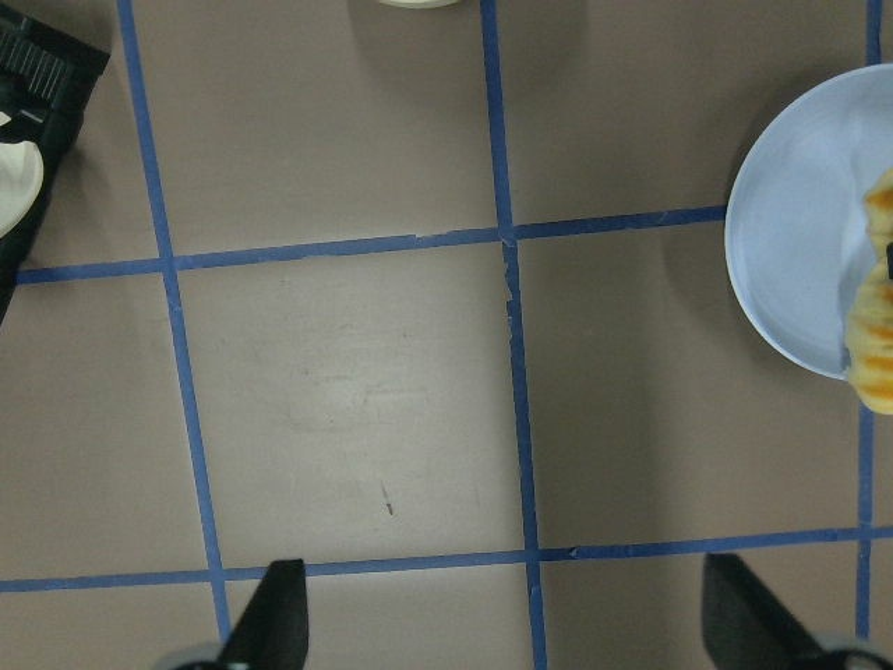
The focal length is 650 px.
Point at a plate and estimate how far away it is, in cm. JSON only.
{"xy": [798, 247], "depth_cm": 43.2}
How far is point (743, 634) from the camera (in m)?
0.125
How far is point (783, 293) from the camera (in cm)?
43.7
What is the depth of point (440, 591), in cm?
48.9
